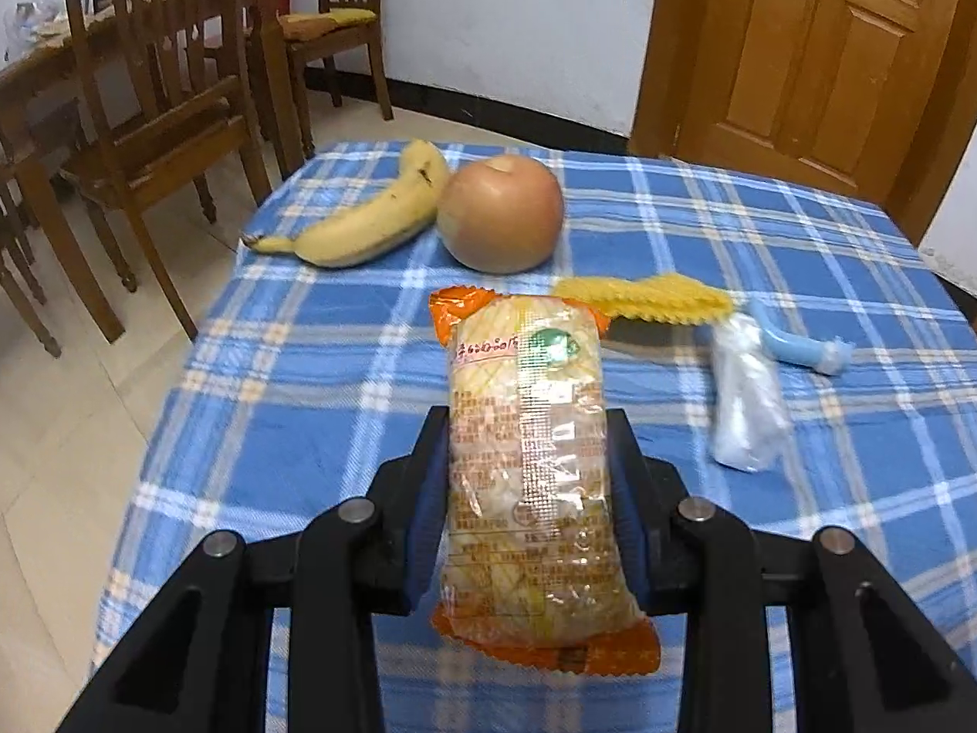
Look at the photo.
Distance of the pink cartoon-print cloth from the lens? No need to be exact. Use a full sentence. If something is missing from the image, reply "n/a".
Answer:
n/a
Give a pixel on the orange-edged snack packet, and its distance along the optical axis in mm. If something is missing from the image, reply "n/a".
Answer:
column 532, row 468, 100 mm
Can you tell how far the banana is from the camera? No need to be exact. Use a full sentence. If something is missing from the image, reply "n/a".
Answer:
Seen from the camera, the banana lies at a depth of 255 mm.
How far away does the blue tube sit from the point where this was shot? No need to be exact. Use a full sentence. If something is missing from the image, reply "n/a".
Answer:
The distance from the camera to the blue tube comes out to 229 mm.
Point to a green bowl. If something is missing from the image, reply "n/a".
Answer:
n/a
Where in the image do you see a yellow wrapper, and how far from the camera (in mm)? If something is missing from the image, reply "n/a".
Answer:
column 647, row 300, 210 mm
